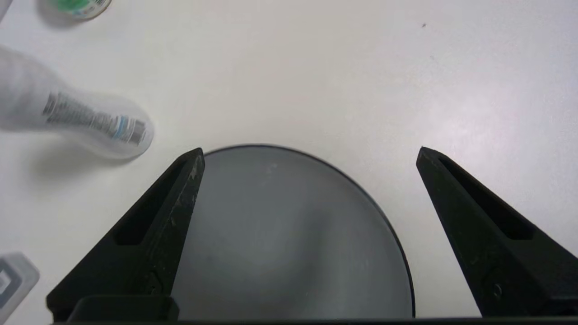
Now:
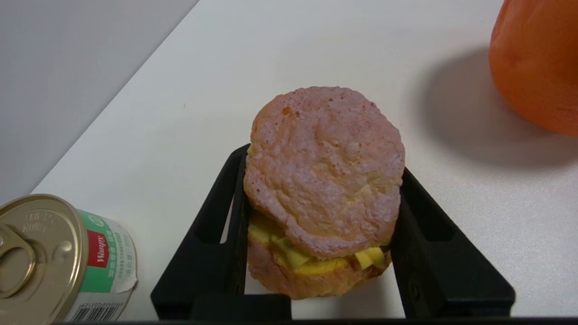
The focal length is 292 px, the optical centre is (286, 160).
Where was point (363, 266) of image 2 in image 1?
out of view
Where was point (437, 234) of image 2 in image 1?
on the gripper
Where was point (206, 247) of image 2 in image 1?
on the gripper
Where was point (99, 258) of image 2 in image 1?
out of view
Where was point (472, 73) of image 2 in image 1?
out of view
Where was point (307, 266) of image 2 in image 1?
out of view
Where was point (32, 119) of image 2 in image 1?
out of view
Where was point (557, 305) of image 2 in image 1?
out of view
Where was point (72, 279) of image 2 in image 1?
out of view
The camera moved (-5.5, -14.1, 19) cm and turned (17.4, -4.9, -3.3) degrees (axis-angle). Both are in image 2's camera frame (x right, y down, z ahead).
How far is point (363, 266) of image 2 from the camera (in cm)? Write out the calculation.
Match in image 1: out of view, so can't triangulate
Depth ~ 8.6 cm
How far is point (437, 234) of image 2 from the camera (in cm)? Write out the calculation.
Match in image 1: it moves with the camera, so can't triangulate
Depth ~ 8.2 cm
